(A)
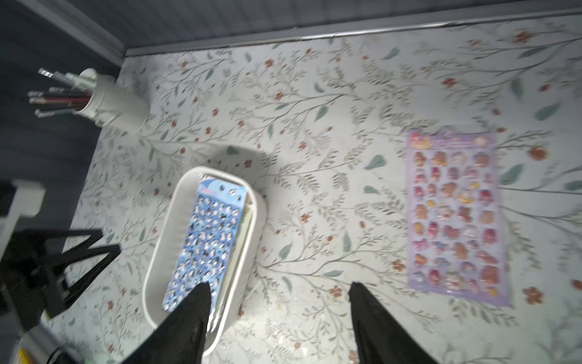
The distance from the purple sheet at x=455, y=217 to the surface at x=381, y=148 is 4.8 in.
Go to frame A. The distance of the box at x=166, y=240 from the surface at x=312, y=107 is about 12.9 in.
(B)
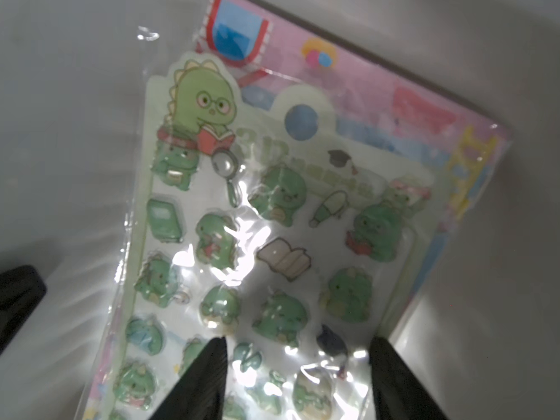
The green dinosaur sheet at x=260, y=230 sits 3.8 in from the camera.
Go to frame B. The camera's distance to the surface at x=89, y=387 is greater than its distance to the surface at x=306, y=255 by 1.5 in.
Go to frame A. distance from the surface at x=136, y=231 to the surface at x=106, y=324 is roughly 7.5 in
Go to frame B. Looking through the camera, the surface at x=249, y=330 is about 4.1 in away.
